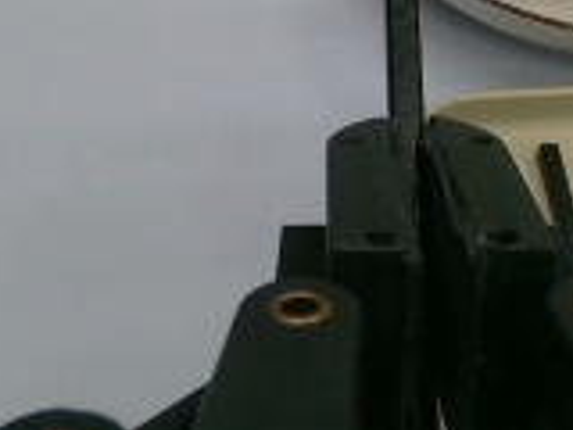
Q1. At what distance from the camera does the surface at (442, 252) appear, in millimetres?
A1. 86mm

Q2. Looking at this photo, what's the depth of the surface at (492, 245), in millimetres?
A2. 74mm

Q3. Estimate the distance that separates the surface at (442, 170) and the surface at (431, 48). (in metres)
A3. 0.195m

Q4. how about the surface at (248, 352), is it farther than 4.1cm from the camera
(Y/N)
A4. Y

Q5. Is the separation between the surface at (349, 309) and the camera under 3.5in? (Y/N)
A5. Y

